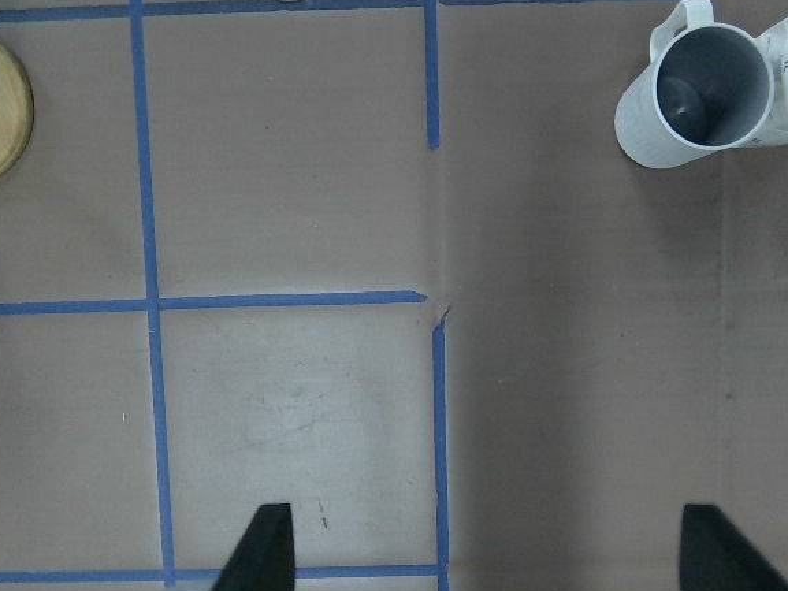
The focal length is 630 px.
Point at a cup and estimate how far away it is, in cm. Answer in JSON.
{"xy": [701, 99], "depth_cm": 50.2}
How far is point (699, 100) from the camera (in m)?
0.503
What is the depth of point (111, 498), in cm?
54.9
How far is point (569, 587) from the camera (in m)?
0.550
